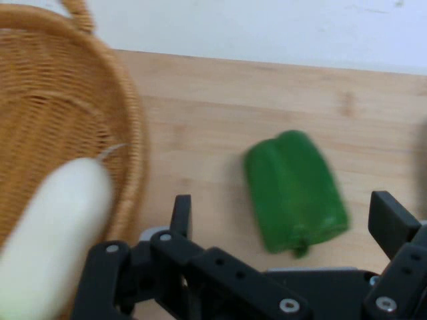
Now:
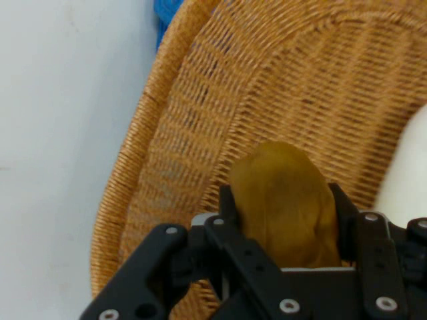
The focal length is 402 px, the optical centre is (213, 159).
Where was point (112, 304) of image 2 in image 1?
on the gripper
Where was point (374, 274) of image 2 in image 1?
on the gripper
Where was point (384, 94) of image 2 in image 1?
[53, 157]
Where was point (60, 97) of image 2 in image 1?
out of view
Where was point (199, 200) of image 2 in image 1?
out of view
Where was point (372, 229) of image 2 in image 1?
on the gripper
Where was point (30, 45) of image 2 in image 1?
out of view
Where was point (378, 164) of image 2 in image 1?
hidden
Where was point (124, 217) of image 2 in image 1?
out of view
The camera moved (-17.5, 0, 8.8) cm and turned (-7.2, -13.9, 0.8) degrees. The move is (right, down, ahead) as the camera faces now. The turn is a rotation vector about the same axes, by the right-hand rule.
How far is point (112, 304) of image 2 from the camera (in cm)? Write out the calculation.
Same point in image 1: it moves with the camera, so can't triangulate
Estimated depth ≈ 10.3 cm
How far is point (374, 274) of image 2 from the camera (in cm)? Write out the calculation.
Same point in image 1: it moves with the camera, so can't triangulate
Estimated depth ≈ 10.6 cm
